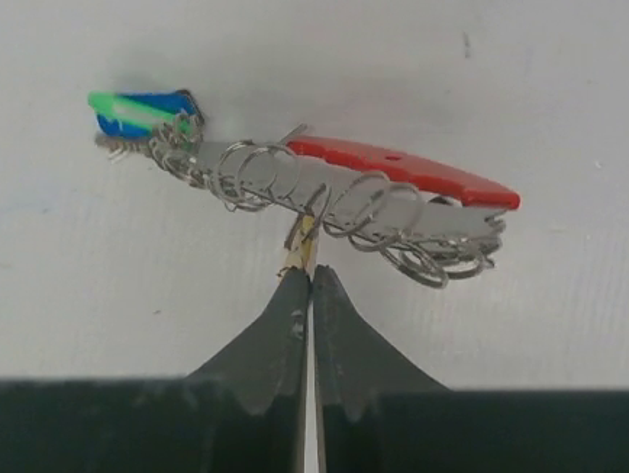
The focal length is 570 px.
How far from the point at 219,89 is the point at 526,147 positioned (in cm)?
15.1

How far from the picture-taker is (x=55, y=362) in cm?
28.9

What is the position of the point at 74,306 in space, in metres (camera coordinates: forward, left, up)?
(0.287, 0.121, -0.035)

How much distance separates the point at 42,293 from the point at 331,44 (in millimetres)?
192

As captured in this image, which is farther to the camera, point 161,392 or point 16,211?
point 16,211

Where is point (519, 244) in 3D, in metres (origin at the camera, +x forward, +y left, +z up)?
(0.268, -0.097, -0.004)

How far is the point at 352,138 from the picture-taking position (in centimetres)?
27.2

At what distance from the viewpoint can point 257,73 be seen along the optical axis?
275mm

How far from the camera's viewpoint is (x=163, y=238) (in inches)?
11.09

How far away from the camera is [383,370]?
0.083 meters

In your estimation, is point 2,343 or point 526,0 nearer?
point 526,0

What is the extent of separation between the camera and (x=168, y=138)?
0.855 feet

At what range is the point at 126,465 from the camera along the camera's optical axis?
31 mm

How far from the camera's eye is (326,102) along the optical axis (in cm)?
27.3

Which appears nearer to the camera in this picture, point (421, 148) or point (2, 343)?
point (421, 148)

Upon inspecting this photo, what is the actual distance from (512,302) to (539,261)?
2.3 centimetres

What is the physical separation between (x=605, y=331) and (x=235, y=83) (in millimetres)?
213
